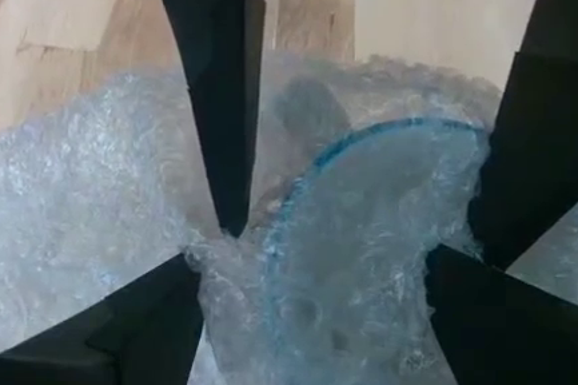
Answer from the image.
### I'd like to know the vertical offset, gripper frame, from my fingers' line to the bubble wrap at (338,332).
1.0 cm down

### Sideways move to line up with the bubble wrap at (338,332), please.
0.5 cm right

